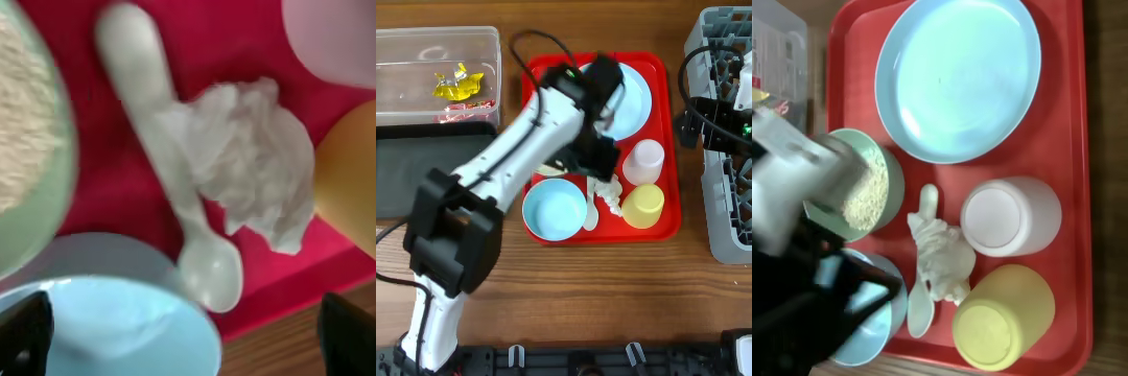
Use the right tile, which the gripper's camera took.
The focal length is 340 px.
Input: The blue plate at (957, 73) is the target. How far do I shift sideways and vertically to align, in millimetres? Reply in plain English.
Output: Shift it 29 mm left and 32 mm up.
Input: Quick check: fingertips to the blue plate at (957, 73), along the approach axis, how far, in millimetres? Reply in plain English.
Output: Roughly 302 mm.
